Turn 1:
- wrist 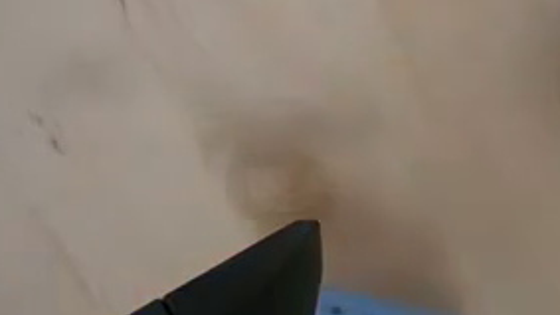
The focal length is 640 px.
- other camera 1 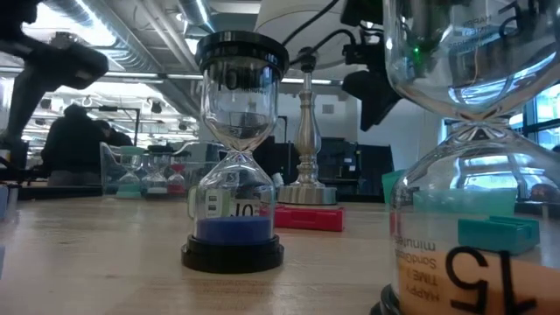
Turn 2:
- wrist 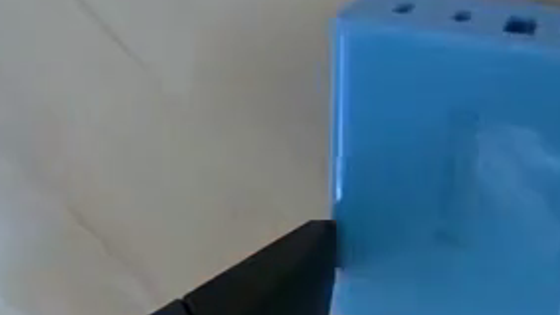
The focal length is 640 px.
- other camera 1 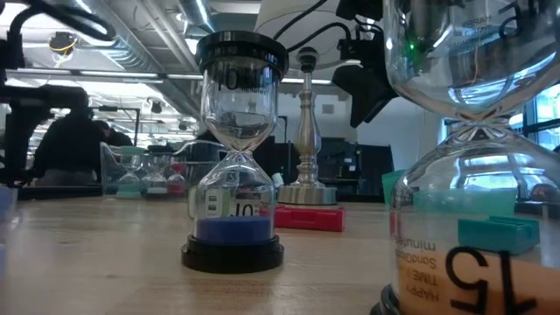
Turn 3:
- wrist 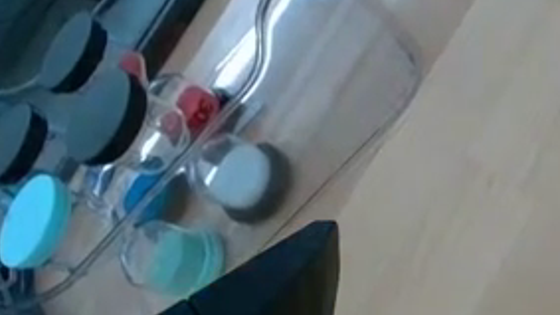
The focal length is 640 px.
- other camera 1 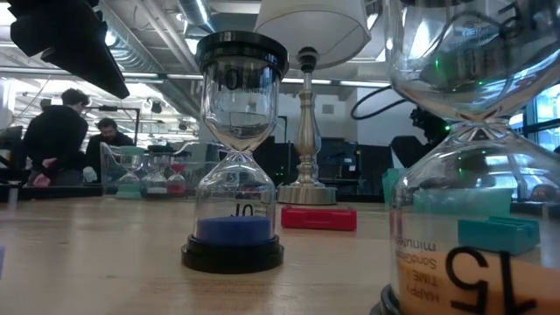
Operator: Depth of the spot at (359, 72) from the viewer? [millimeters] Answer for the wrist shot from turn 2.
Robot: 96 mm, roughly.
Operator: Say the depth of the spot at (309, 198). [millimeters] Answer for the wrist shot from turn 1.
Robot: I'd say 179 mm.
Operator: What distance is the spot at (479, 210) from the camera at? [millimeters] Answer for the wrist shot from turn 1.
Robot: Close to 171 mm.
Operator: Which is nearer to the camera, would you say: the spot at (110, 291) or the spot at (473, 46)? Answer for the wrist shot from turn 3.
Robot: It's the spot at (473, 46).
